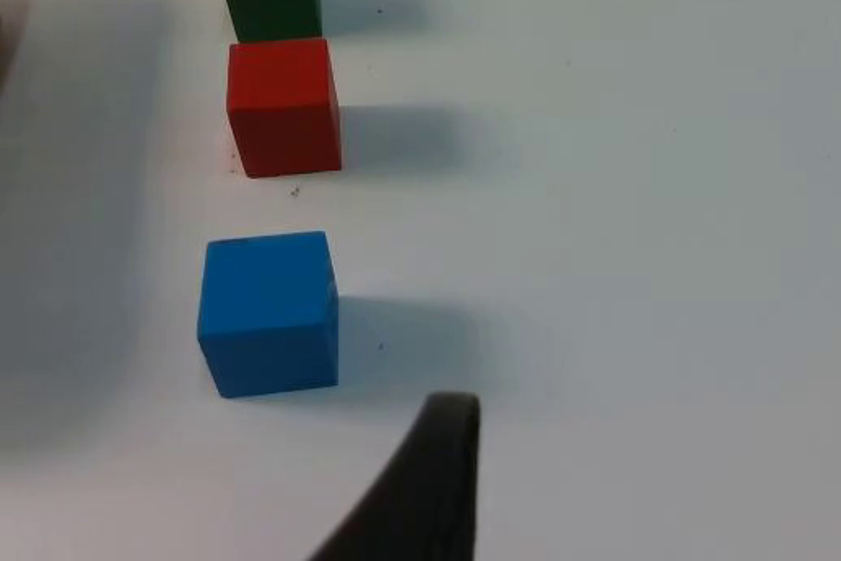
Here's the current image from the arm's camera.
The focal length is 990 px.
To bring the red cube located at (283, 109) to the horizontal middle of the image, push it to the right.
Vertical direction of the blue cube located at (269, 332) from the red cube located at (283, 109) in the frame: down
